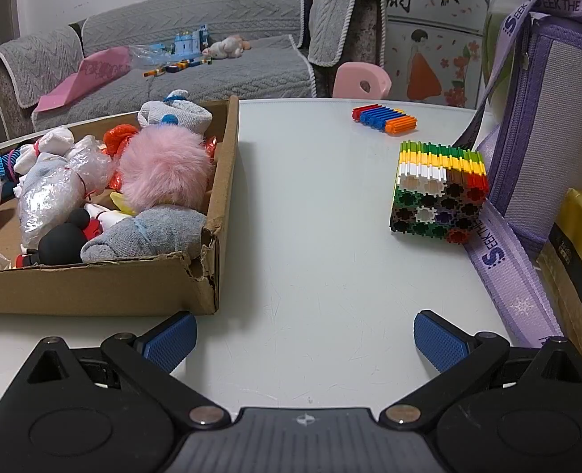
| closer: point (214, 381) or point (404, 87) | point (214, 381) |
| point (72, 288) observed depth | 12.2 centimetres |
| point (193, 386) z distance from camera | 12.9 centimetres |
